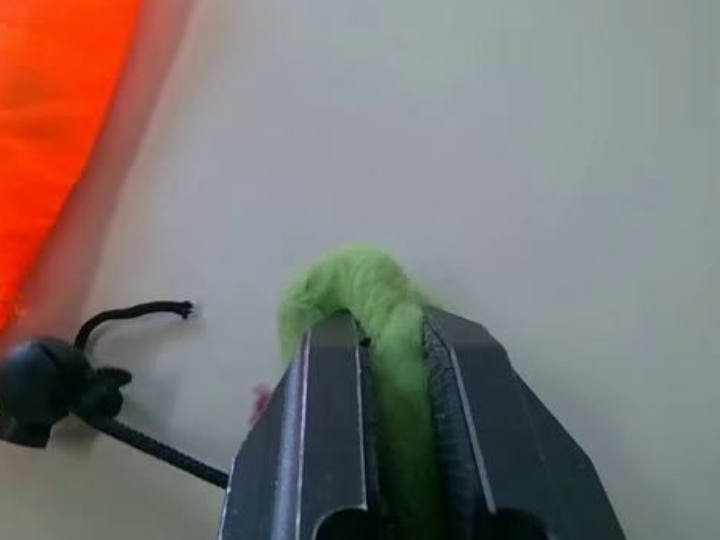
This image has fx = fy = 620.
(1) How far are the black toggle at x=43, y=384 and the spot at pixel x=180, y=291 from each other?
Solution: Close to 4.0 centimetres.
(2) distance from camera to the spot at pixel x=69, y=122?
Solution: Approximately 17.0 centimetres.
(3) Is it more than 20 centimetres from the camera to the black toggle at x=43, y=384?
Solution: No.
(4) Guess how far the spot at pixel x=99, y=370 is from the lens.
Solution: Maybe 12.5 centimetres.
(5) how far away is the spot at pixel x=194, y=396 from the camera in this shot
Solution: Around 12.4 centimetres.
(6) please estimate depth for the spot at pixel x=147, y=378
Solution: Roughly 12.8 centimetres.
